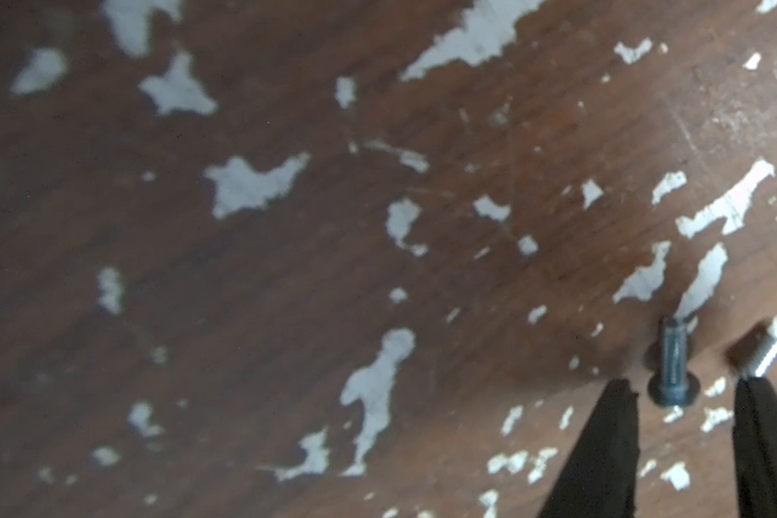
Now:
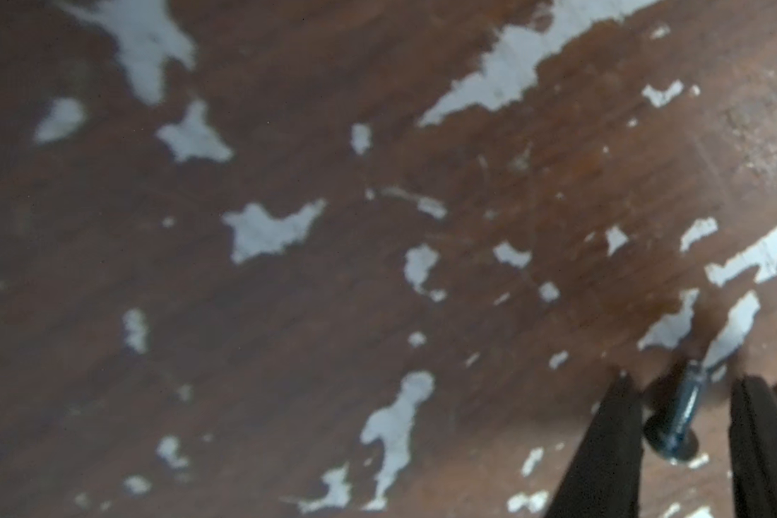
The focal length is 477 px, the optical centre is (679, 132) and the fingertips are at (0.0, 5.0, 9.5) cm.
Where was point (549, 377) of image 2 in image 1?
[528, 332]
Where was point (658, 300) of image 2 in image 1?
[632, 253]
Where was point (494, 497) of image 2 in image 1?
[474, 459]
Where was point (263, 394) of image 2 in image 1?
[241, 355]
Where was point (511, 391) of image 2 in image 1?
[491, 348]
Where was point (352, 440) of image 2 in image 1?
[331, 402]
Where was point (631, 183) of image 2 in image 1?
[605, 137]
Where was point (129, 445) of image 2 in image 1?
[98, 413]
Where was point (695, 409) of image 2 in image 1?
[675, 362]
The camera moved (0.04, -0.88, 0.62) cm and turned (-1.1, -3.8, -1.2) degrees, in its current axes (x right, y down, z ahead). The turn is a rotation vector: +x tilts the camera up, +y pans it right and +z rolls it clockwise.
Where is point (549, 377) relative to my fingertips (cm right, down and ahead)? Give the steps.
Match in image 1: (528, 332)
Lens distortion: small
With the camera's turn undone = (528, 332) rotated by (1.1, 3.8, 1.2) degrees = (559, 315)
Parallax in y = 315 − 377 = -62 px
Pixels from centre = 315 − 132 = 183 px
Depth = (focal length × move down − pixels from centre × move ahead) ÷ parallax = (477 × (-0.88) − 183 × 0.62) ÷ (-62) = (-419.76 − 113.46) ÷ (-62) = -533.22 ÷ (-62) = 8.6 cm
Right of the camera ≈ -2.3 cm
Down from the camera ≈ 4.1 cm
Offset = (right, down, depth) − fingertips = (-2.3, 4.1, 8.6) − (0.0, 5.0, 9.5) = (-2.3, -0.9, -0.9) cm
Between the fingers? maybe
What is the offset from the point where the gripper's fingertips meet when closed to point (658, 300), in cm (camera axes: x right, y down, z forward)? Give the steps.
Match in image 1: (632, 253)
Lens distortion: small
With the camera's turn undone = (632, 253) rotated by (1.1, 3.8, 1.2) degrees = (662, 242)
Parallax in y = 242 − 300 = -58 px
Pixels from centre = 242 − 132 = 110 px
Depth = (focal length × move down − pixels from centre × move ahead) ÷ parallax = (477 × (-0.88) − 110 × 0.62) ÷ (-58) = (-419.76 − 68.2) ÷ (-58) = -487.96 ÷ (-58) = 8.4 cm
Right of the camera ≈ -0.4 cm
Down from the camera ≈ 2.8 cm
Offset = (right, down, depth) − fingertips = (-0.4, 2.8, 8.4) − (0.0, 5.0, 9.5) = (-0.4, -2.2, -1.1) cm
Between the fingers? no
